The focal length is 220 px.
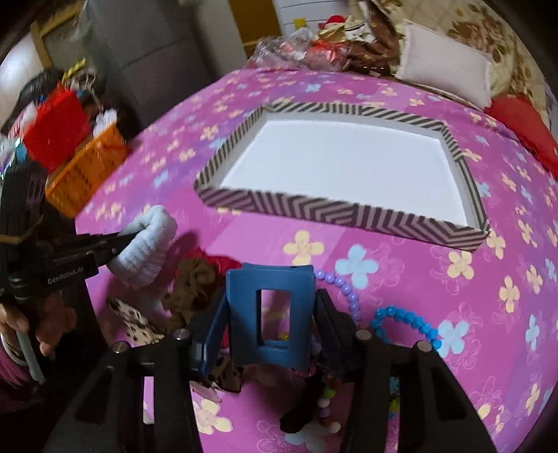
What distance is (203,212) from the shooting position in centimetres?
26.5

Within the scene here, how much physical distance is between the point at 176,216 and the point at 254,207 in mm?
119

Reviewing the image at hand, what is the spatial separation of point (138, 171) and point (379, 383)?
0.52 meters

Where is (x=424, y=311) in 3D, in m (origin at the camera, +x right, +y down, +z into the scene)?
(0.132, 0.062, 0.138)

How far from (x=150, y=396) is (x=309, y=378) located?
15.9cm

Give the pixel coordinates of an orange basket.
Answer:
[87,171]

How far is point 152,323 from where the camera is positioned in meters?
0.19

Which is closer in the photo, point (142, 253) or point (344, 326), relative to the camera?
point (344, 326)

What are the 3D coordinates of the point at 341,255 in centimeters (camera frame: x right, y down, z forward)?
(6.7, 1.5, 18.8)

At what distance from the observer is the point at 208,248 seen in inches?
9.00

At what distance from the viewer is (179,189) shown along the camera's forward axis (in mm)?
309

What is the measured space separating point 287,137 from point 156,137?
1.377 ft

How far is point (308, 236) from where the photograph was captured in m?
0.21

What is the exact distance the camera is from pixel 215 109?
500mm

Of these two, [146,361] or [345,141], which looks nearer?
[146,361]

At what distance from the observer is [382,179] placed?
225 mm

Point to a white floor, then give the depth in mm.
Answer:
[346,165], 251 mm

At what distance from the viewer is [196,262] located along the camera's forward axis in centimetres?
17.5

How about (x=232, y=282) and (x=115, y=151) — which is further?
(x=115, y=151)
